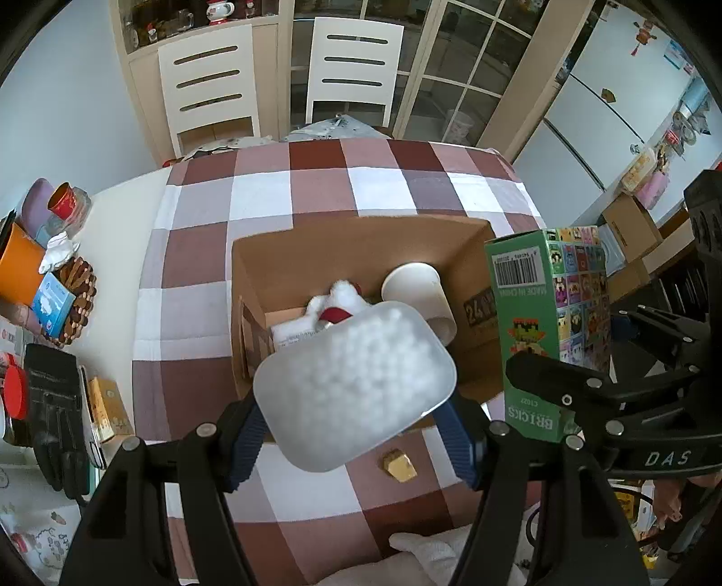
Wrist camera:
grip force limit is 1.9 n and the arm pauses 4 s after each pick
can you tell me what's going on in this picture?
a black gripper is holding a whitish plastic container over an open box on a checked tablecloth, with a green box held by another gripper on the right and white chairs behind the table.
The cardboard box located at column 342, row 244 nearer to the lens than the checked tablecloth located at column 315, row 199?
Yes
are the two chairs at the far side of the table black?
no, they're white
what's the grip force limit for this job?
1.9 n
Looking at this photo, what's the depth of the small gold wrapped sweet located at column 398, row 464? No need to be exact. Reply in plain English.
The distance from the camera to the small gold wrapped sweet located at column 398, row 464 is 283mm.
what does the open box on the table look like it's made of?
brown cardboard
